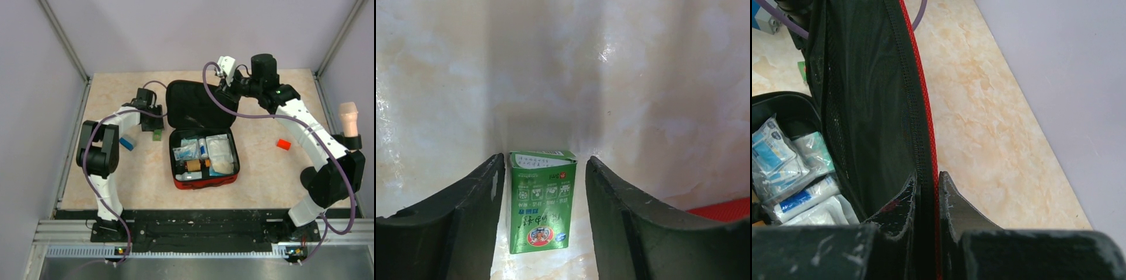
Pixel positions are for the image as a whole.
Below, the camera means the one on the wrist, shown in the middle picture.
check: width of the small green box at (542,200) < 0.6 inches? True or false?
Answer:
False
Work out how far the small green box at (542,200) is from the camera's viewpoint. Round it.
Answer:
6 inches
